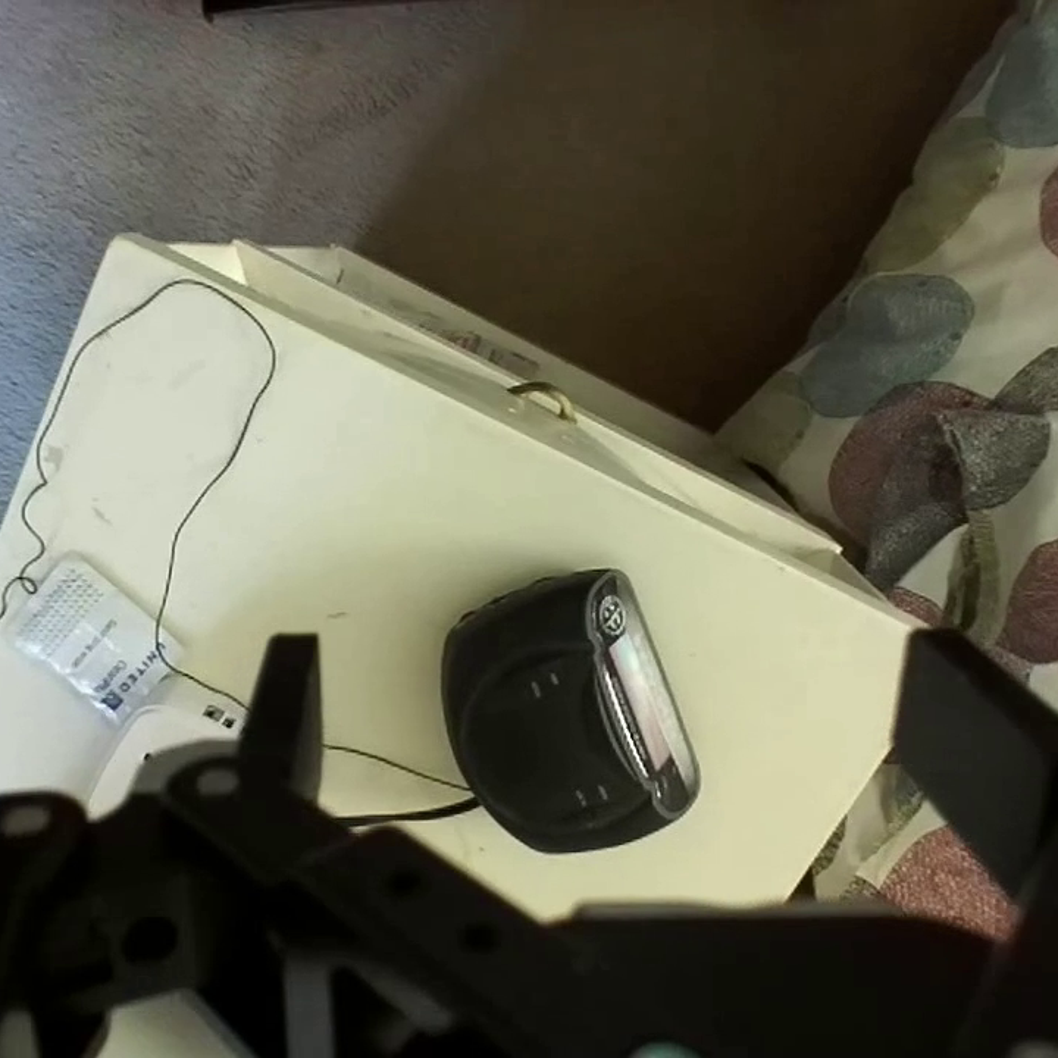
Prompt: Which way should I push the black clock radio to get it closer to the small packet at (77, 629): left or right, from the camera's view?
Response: Left.

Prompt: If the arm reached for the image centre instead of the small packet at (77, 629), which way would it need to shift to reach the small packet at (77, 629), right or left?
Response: Left.

